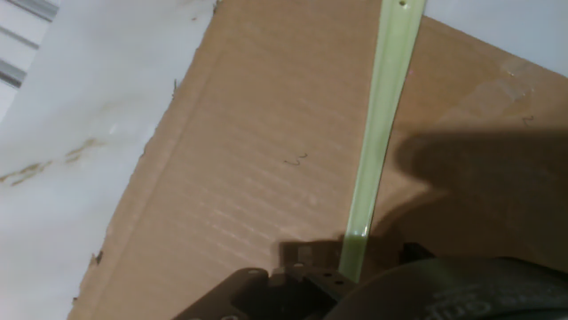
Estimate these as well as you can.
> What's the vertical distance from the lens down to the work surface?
approx. 0.228 meters
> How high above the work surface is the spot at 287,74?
approx. 0.000 meters
